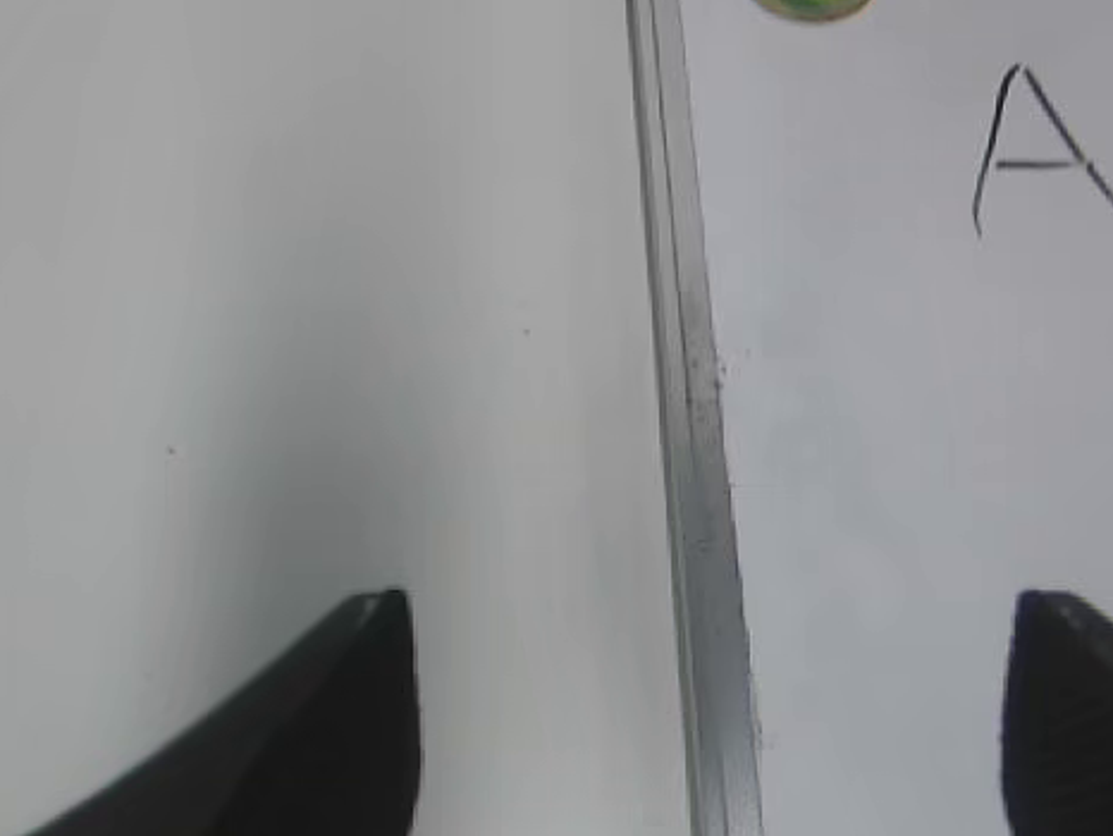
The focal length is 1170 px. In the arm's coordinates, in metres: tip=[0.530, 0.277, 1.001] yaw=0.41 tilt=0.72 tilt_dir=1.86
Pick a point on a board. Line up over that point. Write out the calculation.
Board: at (1044, 268)
Going straight down, the gripper lands at: (591, 748)
Offset right in the image ≈ 0.147 m
Offset up in the image ≈ 0.155 m
Image right, in the arm's axes = (cos(yaw), sin(yaw)) = (cos(0.41), sin(0.41)) = (0.917, 0.399)
Image up, in the arm's axes = (-sin(yaw), cos(yaw)) = (-0.399, 0.917)
Move = offset right × image right + offset up × image up = 0.147 × (0.917, 0.399) + 0.155 × (-0.399, 0.917) = (0.073, 0.201) m
Goal = tip + move = (0.530, 0.277) + (0.073, 0.201) = (0.603, 0.478) m
Distance to move = √(0.073² + 0.201²) = 0.214 m
Already lined up (within 0.02 m)? 0.214 ≥ 0.02, so no
